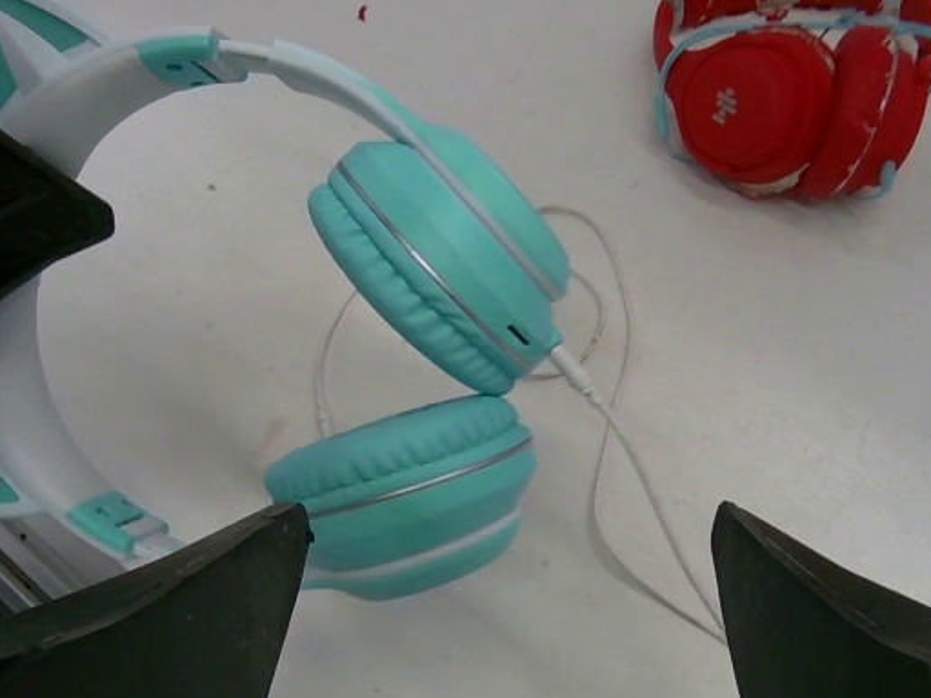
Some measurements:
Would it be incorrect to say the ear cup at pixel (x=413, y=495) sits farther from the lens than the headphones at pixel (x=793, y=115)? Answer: yes
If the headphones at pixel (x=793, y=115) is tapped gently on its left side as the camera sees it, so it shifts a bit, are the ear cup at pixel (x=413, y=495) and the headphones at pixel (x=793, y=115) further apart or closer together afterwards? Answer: further apart
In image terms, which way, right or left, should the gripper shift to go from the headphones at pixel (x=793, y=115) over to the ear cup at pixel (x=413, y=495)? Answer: left
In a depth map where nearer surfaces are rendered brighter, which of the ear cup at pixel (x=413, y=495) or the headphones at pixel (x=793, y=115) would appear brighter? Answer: the ear cup
